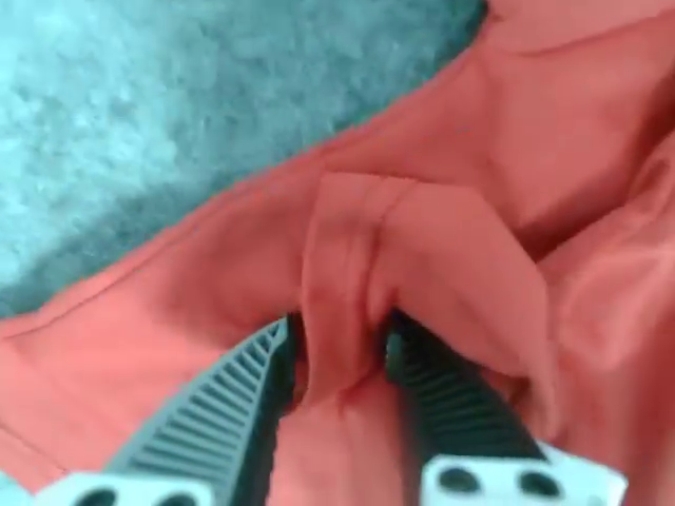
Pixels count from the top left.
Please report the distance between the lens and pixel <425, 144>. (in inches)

Close to 4.2 in.

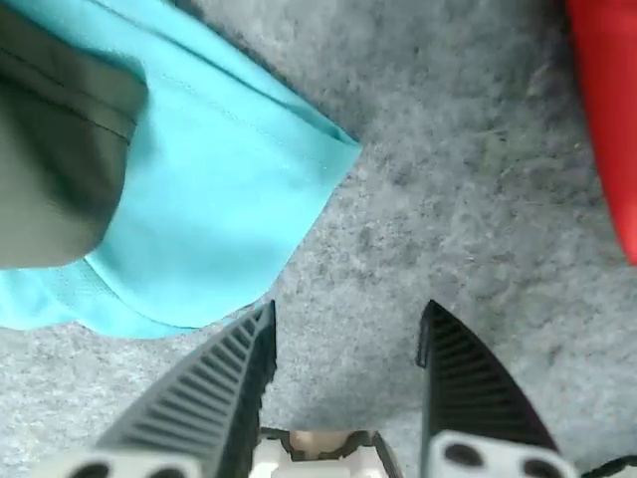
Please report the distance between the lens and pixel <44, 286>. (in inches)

Close to 6.1 in.

